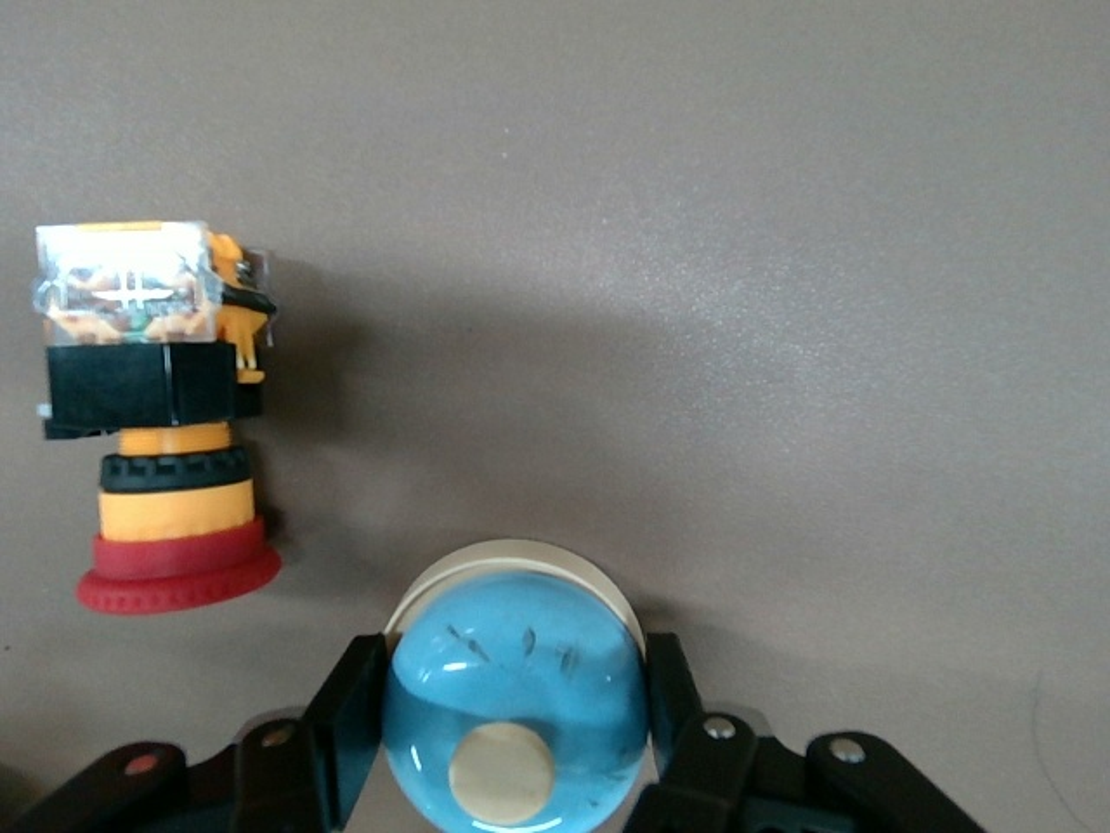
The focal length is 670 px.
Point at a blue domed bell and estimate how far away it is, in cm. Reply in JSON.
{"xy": [514, 686], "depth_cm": 12.7}
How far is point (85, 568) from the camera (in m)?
0.163
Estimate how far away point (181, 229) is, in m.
0.128
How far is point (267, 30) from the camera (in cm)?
14.7
